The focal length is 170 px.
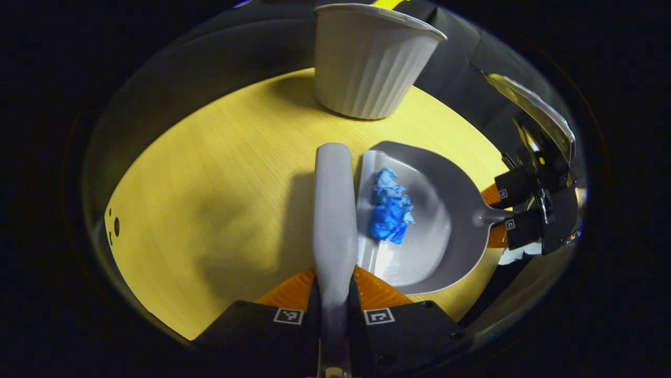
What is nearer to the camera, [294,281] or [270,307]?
[270,307]

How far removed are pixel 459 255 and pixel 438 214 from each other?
8.0cm

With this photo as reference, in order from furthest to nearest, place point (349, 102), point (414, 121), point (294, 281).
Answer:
point (414, 121) → point (349, 102) → point (294, 281)

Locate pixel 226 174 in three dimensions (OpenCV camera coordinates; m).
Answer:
(-0.173, -0.032, 0.226)

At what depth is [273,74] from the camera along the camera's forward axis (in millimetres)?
331

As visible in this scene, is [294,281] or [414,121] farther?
[414,121]

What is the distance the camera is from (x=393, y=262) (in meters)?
0.188

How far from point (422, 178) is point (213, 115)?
0.456 meters

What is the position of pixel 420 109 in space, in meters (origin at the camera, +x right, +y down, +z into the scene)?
(0.220, -0.241, 0.346)

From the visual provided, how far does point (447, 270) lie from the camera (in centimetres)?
16.2

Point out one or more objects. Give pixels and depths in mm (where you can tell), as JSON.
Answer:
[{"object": "grey broom", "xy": [334, 210], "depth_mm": 129}, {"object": "grey dustpan", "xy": [445, 210], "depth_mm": 220}, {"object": "white ribbed garbage bin", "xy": [370, 63]}, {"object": "yellow wooden desktop", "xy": [220, 184], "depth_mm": 218}]

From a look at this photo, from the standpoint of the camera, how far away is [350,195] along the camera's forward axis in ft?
0.450

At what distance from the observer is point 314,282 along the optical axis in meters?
0.110

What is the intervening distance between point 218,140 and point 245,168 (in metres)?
0.110

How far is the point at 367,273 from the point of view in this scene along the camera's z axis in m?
0.124

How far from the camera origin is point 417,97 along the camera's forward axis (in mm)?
374

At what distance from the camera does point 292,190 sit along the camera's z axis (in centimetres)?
22.9

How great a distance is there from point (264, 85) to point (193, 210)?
380 mm
